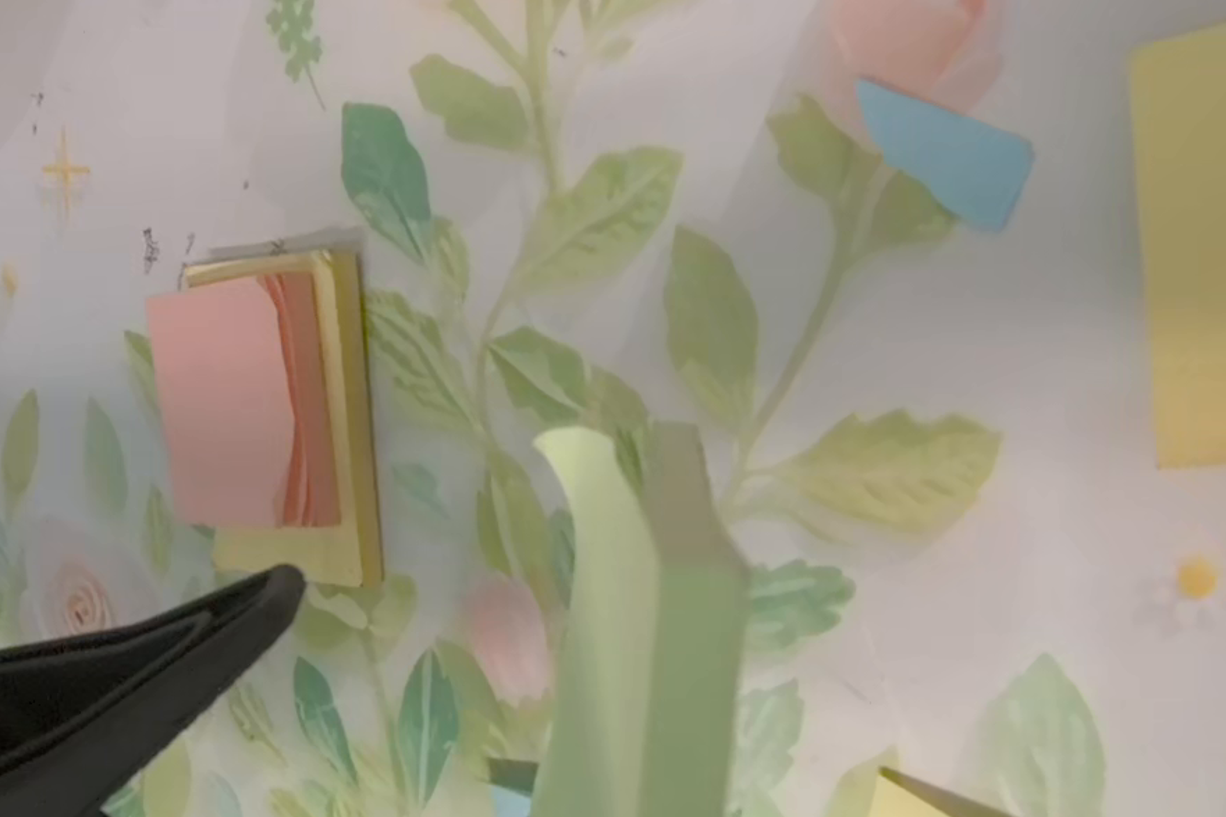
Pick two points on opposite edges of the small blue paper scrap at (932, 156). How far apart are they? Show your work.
Real size ~ 3.7 cm
Edges: (869, 133), (1022, 191)
Apparent size = sqrt((1022 - 869)**2 + (191 - 133)**2) = 164 px
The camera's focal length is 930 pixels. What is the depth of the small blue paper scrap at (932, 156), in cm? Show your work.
Distance = focal length * real size / apparent size = 930 * 3.7 / 164 = 21.0 cm
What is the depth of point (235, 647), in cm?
13.2
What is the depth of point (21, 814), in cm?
12.1
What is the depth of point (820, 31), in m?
0.223
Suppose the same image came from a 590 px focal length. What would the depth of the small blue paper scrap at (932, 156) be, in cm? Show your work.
Distance = focal length * real size / apparent size = 590 * 3.7 / 164 = 13.3 cm
